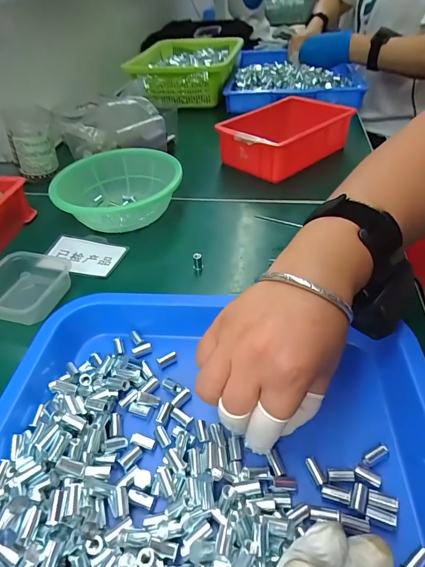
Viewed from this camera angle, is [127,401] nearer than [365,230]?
No

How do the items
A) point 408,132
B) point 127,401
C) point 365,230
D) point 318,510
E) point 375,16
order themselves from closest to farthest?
point 318,510 → point 365,230 → point 127,401 → point 408,132 → point 375,16

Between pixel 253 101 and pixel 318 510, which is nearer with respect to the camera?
pixel 318 510

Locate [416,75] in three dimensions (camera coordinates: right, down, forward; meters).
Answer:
(0.433, -0.441, 0.755)

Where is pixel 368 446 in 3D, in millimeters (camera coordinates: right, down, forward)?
(105, 110, 241)

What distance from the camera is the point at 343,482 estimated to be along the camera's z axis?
0.22 meters

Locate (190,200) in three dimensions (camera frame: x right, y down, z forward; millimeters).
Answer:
(-31, -119, 510)

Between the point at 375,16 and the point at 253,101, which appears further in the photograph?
the point at 375,16

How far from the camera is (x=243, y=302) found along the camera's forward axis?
0.759ft

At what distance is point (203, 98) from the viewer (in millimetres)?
782

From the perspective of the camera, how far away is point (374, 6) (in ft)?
2.94

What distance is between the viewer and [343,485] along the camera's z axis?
0.729 ft

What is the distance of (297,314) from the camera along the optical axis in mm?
213

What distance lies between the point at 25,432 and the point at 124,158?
1.260ft

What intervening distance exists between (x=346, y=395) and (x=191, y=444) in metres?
0.12

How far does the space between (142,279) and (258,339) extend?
23.0cm

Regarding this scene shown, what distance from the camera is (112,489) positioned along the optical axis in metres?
0.22

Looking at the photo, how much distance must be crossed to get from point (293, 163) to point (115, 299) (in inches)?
13.97

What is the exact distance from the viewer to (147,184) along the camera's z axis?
0.52 meters

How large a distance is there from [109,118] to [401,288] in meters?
0.46

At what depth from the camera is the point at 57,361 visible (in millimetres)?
314

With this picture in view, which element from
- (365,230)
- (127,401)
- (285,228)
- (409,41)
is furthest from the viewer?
(409,41)

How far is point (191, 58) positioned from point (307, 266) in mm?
812
